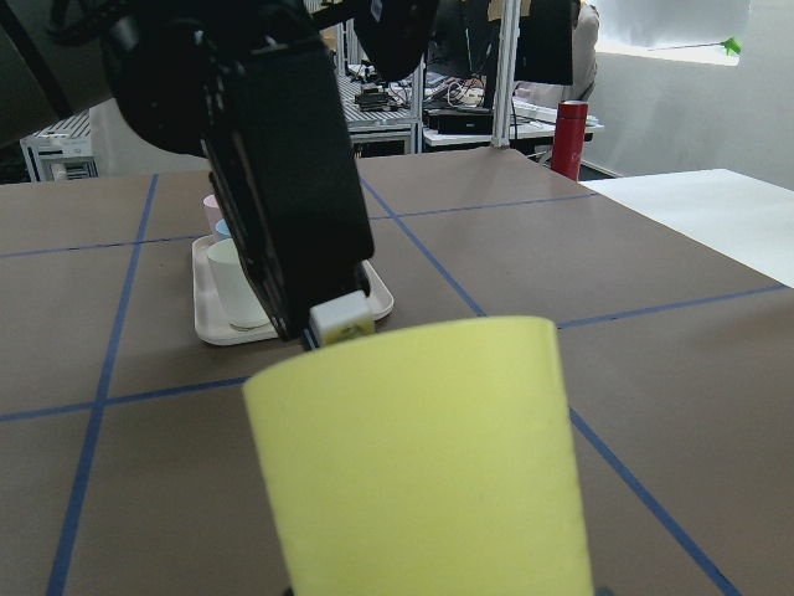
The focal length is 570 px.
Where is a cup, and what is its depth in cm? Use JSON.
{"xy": [243, 311], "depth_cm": 61.2}
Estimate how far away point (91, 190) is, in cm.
109.2
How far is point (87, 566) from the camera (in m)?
0.366
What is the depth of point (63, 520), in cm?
39.9
